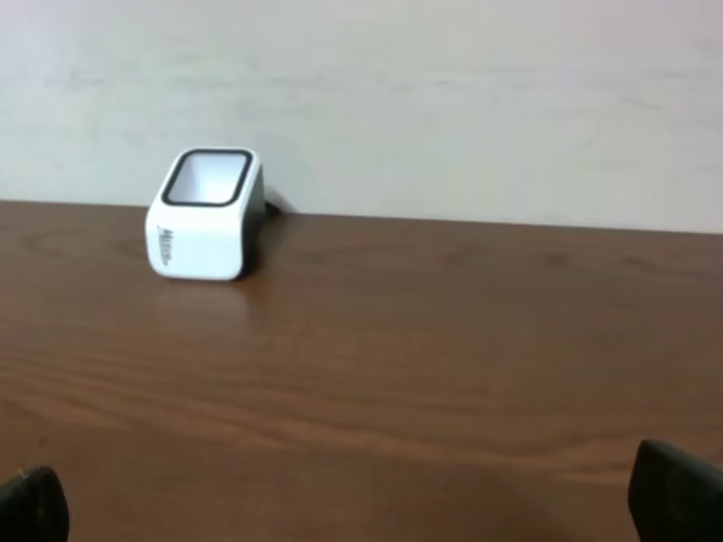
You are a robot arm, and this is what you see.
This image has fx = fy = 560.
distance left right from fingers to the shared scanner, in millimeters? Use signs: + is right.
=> -111
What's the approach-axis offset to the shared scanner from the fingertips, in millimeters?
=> 391
